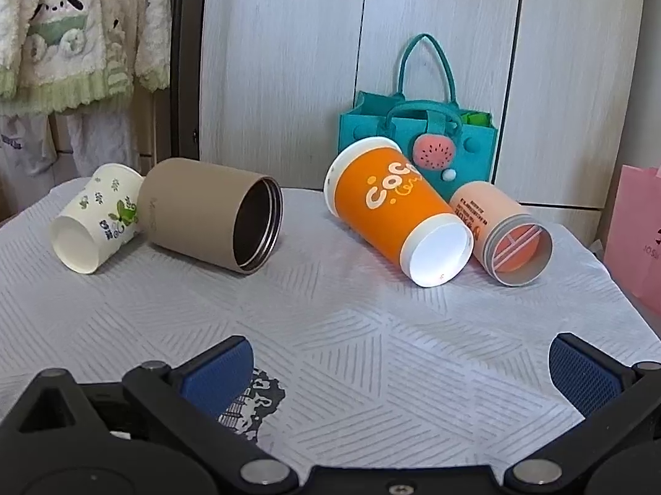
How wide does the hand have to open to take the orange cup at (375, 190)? Roughly 7 cm
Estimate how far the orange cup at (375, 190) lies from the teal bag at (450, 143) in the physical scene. Roughly 47 cm
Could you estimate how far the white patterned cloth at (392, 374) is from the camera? Roughly 26 cm
